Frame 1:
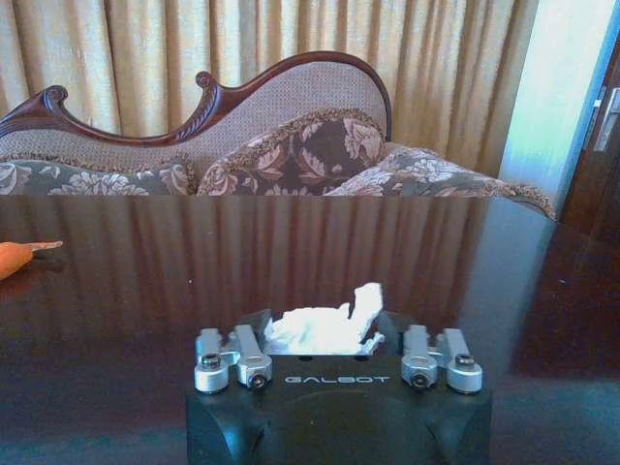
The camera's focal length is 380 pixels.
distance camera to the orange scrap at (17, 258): 1 foot
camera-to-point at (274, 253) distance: 1 foot
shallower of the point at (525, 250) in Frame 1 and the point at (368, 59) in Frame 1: the point at (525, 250) in Frame 1
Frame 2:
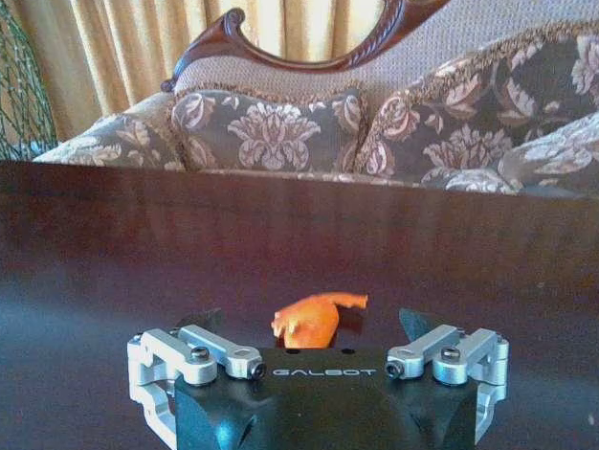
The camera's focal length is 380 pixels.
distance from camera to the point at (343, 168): 4 feet
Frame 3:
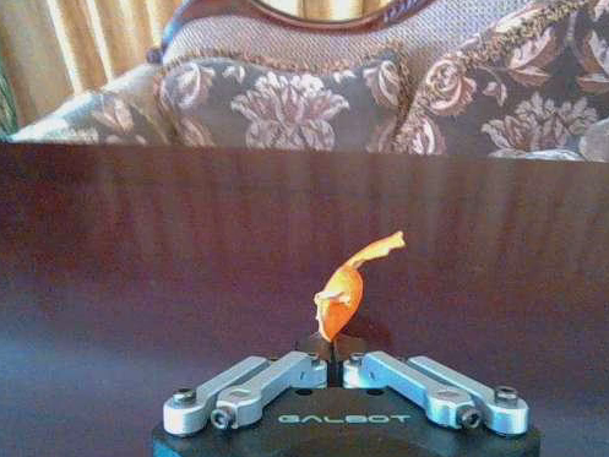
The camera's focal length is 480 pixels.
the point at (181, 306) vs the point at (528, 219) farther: the point at (528, 219)
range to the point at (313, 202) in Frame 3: 1 foot
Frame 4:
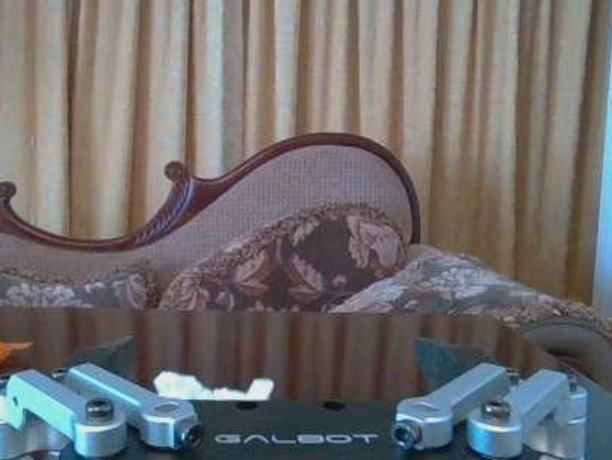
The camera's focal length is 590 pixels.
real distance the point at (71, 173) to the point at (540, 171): 7 feet
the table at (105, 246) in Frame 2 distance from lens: 1 foot
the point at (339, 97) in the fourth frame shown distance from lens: 8 feet
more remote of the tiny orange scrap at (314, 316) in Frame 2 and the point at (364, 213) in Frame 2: the point at (364, 213) in Frame 2
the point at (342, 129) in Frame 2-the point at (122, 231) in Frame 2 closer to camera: the point at (122, 231) in Frame 2
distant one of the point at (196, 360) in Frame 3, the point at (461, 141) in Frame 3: the point at (461, 141) in Frame 3
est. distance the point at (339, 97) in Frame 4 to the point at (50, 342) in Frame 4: 7 feet
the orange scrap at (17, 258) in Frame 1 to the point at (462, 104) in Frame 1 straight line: 8 feet
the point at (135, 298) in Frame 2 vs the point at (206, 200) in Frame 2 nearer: the point at (135, 298) in Frame 2
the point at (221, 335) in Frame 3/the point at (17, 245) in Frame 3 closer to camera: the point at (221, 335) in Frame 3
